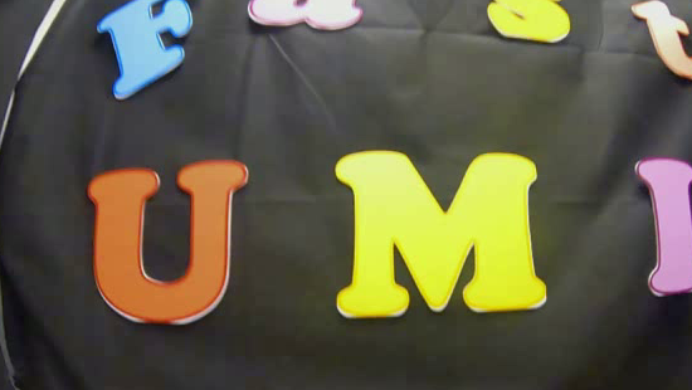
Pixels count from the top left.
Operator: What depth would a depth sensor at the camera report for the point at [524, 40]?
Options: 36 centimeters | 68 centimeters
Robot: 68 centimeters
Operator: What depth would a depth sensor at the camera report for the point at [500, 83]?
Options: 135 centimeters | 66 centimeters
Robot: 66 centimeters
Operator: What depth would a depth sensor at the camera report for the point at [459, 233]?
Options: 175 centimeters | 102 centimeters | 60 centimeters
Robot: 60 centimeters
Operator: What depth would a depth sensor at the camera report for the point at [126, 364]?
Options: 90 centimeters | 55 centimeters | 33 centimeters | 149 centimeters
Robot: 55 centimeters
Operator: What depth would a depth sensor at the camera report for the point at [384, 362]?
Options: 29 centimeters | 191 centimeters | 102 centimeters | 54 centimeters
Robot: 54 centimeters
